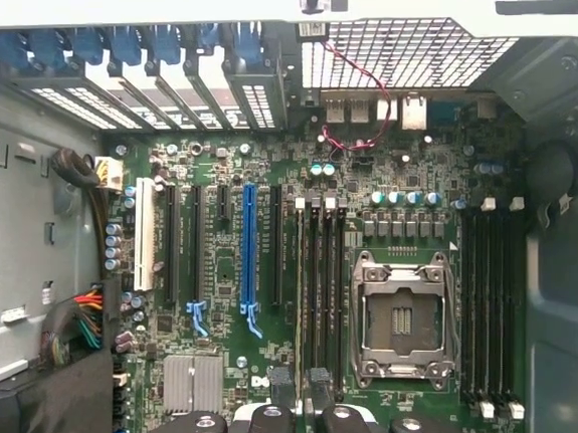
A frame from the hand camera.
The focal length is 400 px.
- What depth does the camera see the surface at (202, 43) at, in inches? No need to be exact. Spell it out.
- eight inches
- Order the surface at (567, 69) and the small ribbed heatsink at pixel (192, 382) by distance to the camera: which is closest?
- the surface at (567, 69)
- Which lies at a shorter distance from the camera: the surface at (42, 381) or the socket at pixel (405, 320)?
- the surface at (42, 381)
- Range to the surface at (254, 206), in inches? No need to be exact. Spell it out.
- twelve inches
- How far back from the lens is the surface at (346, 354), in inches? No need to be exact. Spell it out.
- twelve inches
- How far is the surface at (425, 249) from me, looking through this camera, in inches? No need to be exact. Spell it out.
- twelve inches
